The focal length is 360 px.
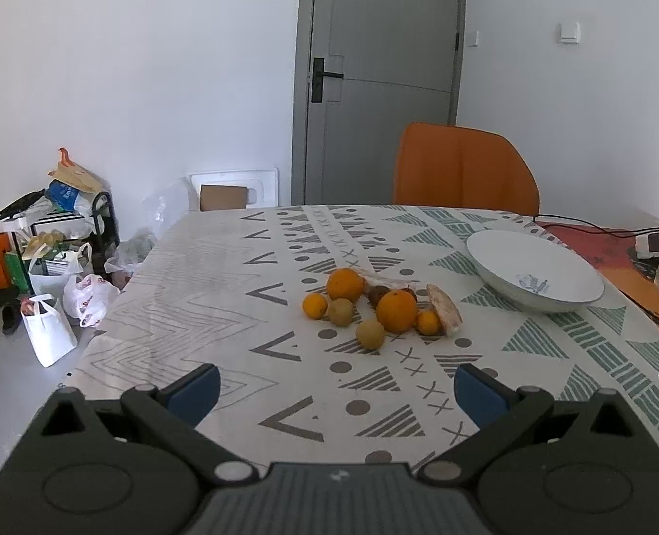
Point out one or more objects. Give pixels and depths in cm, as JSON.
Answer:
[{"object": "orange chair", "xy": [463, 168], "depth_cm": 95.1}, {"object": "table", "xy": [198, 274], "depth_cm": 41.6}, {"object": "white bowl", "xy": [535, 269], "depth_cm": 45.7}, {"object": "dark red fruit", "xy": [378, 293], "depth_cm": 37.1}]

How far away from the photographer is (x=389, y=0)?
56.32 inches

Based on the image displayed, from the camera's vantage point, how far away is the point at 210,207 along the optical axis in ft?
5.691

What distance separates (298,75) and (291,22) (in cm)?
28.6

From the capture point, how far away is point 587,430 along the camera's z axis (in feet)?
0.194

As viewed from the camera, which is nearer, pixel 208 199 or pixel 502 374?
pixel 502 374

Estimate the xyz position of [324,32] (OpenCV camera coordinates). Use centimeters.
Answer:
(-3.0, -115.7, 147.8)

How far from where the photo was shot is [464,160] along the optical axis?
948 mm

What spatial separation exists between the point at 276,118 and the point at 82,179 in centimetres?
104.3

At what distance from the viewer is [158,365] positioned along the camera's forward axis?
0.905 ft

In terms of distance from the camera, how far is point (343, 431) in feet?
0.762

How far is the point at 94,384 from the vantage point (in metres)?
0.243

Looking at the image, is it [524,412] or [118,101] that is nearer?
[524,412]

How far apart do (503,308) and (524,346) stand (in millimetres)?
70

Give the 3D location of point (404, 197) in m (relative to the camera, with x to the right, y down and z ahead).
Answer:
(0.183, -0.172, 0.851)

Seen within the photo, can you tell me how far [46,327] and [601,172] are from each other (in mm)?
2061

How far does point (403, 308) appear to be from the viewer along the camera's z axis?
1.082ft

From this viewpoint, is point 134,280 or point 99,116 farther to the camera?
point 99,116
